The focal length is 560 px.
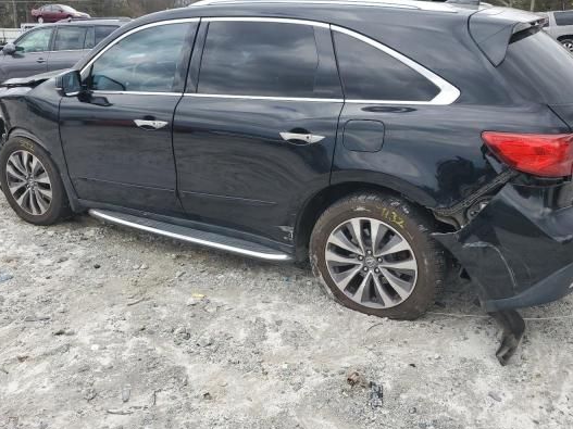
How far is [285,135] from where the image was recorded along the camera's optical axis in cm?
329

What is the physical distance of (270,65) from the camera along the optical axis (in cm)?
343

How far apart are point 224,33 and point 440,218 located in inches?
71.8

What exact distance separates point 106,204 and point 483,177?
285 centimetres

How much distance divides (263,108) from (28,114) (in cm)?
224

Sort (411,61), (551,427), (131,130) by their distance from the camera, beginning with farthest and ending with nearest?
(131,130) → (411,61) → (551,427)

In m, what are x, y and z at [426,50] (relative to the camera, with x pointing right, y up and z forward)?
(0.75, 0.87, 2.95)

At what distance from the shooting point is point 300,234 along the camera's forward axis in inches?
139

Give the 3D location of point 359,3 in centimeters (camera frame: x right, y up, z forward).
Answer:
(43, 124, 326)

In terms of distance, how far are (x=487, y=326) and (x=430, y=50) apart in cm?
164

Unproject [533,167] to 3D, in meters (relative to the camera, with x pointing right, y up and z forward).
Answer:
(1.18, 0.22, 2.66)

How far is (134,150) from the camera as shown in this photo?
395cm

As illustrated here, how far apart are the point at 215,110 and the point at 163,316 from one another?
1.34 m

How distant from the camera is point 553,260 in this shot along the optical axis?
108 inches

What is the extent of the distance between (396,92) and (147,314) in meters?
2.00

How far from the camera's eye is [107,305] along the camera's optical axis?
11.8 feet

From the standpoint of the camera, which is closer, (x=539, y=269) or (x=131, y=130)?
(x=539, y=269)

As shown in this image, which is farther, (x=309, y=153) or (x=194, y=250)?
(x=194, y=250)

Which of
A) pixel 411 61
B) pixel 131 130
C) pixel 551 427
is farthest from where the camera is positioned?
pixel 131 130

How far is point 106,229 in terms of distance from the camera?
4818 millimetres

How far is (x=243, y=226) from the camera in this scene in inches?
146

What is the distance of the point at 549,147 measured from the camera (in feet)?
8.60
